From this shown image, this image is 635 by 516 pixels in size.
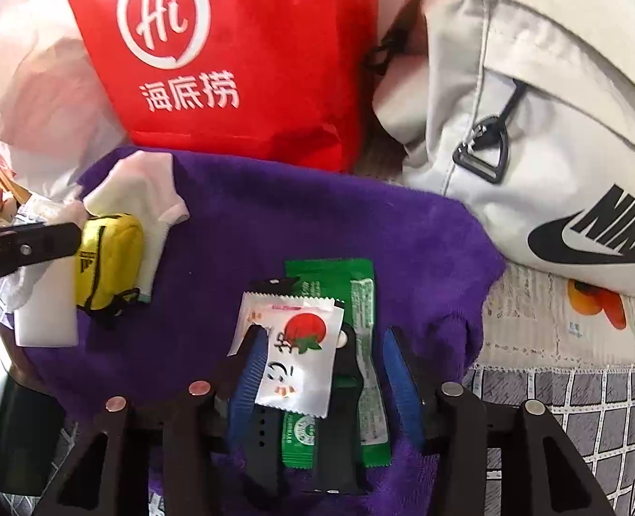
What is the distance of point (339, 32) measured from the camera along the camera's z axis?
0.396 ft

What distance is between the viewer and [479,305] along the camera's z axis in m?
0.126

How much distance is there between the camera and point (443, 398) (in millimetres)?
68

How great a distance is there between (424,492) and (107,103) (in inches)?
15.78

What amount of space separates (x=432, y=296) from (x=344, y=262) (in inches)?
2.36

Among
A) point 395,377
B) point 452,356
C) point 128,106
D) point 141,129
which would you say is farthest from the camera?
point 141,129

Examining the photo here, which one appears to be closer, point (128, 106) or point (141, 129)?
point (128, 106)

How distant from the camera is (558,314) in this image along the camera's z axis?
156 mm

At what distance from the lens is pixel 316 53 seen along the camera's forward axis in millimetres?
130

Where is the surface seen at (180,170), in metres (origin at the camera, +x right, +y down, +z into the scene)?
(-0.115, -0.073, 0.217)

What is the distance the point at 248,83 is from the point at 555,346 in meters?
0.266

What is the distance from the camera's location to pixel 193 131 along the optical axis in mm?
199

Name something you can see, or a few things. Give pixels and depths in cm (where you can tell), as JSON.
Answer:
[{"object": "black strap", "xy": [263, 433], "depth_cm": 13.2}, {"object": "dark box", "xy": [17, 433]}, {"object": "grey Nike bag", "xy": [556, 149], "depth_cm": 10.9}, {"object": "white snack packet", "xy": [301, 362], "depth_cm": 13.9}]

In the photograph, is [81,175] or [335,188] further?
[81,175]

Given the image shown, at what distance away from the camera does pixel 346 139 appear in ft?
0.613

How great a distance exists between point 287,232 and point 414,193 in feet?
0.290

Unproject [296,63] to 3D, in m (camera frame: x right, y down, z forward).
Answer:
(-0.013, -0.109, 0.137)

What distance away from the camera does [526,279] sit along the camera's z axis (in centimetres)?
17.4
